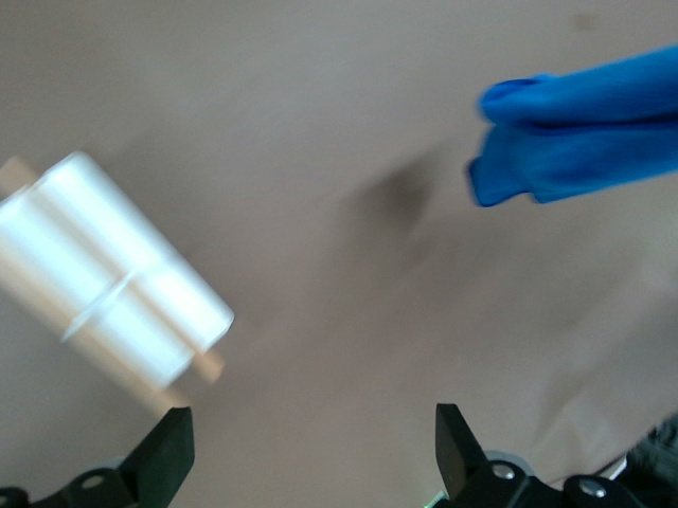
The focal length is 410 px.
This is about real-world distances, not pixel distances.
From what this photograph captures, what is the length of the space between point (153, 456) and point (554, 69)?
69.1cm

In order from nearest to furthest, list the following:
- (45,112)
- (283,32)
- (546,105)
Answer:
(546,105) < (45,112) < (283,32)

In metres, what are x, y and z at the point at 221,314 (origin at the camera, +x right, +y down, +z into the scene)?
(-0.139, 0.065, 0.475)

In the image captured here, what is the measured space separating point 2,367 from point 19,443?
0.083m

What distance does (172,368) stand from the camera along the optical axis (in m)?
0.420

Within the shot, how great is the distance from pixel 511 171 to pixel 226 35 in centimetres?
33.3

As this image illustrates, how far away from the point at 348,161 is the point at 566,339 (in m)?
0.467

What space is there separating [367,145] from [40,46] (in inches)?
13.68

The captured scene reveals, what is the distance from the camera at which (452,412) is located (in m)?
0.141

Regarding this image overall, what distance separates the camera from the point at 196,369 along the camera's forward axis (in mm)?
473

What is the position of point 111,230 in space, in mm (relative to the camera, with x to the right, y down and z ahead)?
(-233, -29, 413)

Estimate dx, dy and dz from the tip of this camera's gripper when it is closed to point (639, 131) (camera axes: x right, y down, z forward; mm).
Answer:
(227, -155, 132)

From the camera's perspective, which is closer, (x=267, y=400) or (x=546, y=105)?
(x=546, y=105)

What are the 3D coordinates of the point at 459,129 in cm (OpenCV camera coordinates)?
(15.8, -17.5, 55.4)

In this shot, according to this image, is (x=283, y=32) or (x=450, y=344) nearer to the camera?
(x=283, y=32)

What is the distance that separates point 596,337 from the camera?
690 millimetres

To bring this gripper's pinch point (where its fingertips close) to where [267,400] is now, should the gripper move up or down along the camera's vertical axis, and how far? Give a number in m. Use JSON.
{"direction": "down", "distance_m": 0.114}

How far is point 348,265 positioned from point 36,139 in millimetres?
353

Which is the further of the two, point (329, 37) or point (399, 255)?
point (399, 255)

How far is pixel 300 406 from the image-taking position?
52.2cm

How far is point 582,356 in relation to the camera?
683 mm

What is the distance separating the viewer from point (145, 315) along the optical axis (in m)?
0.347

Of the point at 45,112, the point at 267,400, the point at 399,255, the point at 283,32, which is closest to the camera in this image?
the point at 45,112

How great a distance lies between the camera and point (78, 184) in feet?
1.323

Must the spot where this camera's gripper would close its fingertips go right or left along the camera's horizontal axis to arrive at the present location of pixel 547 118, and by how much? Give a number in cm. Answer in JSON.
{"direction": "right", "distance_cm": 17.5}

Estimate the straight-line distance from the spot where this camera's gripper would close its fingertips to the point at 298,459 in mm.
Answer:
419

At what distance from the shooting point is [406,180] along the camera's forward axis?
1.757ft
